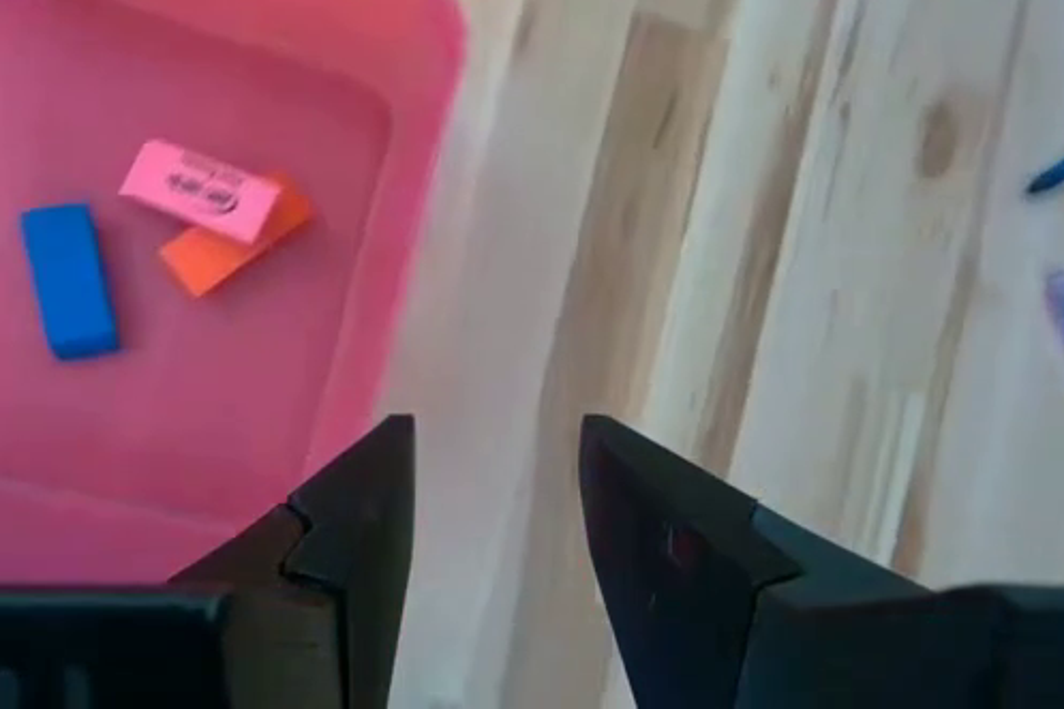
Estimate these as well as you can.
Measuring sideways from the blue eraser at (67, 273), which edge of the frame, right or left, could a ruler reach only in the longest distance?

right

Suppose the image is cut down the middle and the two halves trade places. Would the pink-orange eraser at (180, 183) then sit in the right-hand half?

yes

